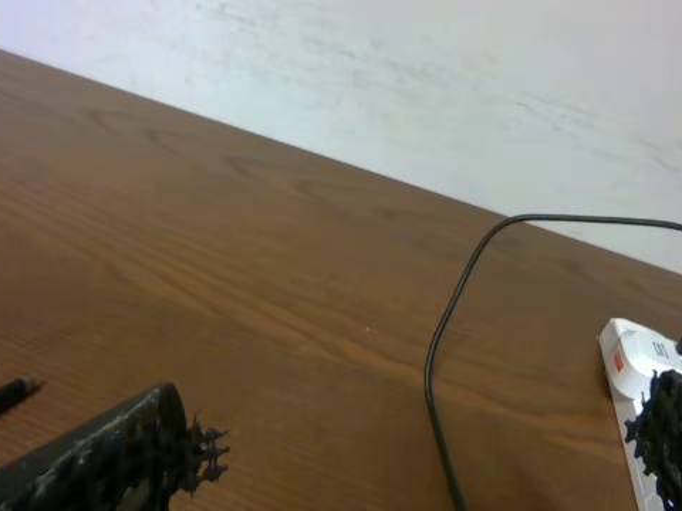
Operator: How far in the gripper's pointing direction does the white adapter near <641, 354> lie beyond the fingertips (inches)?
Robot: 7.8 inches in the pointing direction.
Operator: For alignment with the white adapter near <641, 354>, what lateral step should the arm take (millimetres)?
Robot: Should be 166 millimetres right.
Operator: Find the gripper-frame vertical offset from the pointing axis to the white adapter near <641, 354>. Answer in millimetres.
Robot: Shift 131 millimetres down.
